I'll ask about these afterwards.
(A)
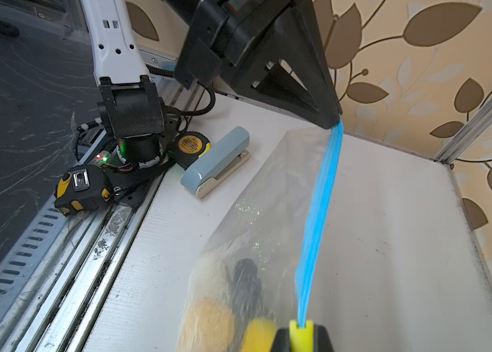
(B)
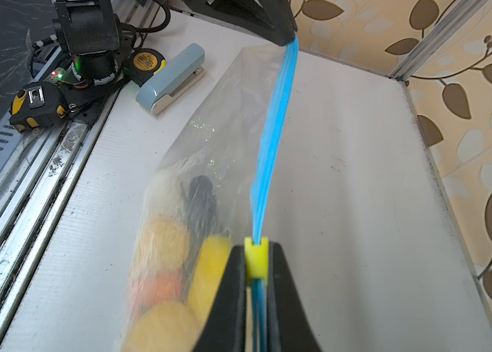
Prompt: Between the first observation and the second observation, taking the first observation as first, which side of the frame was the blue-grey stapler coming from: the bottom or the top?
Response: The bottom

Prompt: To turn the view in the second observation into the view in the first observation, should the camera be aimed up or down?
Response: Up

